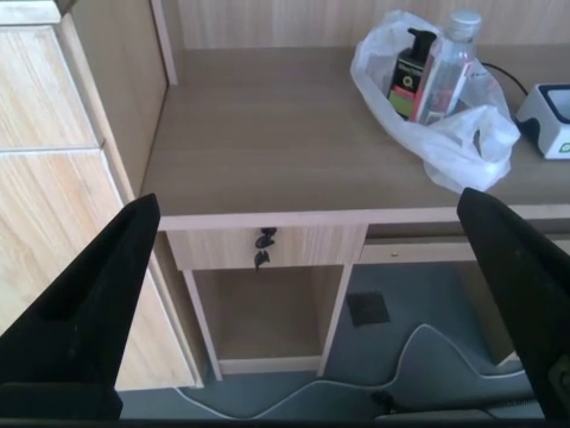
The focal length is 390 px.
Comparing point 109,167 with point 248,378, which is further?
point 248,378

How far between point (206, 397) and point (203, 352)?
0.130 meters

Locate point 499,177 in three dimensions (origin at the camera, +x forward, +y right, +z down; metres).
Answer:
(0.559, 0.301, -0.050)

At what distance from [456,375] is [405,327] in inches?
6.76

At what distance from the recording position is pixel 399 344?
3.579 feet

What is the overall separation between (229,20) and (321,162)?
0.377 metres

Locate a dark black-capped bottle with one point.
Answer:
(411, 77)

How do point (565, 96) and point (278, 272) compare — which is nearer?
point (565, 96)

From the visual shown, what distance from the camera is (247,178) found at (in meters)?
0.557

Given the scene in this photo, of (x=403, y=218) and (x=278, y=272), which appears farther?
(x=278, y=272)

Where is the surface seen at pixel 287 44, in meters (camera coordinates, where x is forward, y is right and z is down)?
(0.797, 0.006, -0.342)

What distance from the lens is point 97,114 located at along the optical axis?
407 millimetres

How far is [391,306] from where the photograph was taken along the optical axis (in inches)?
45.67

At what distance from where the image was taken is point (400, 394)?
39.85 inches

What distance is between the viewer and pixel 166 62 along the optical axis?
0.673m

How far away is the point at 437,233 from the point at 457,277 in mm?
691

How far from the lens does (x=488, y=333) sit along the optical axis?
3.593ft

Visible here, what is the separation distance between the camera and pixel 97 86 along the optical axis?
1.288ft
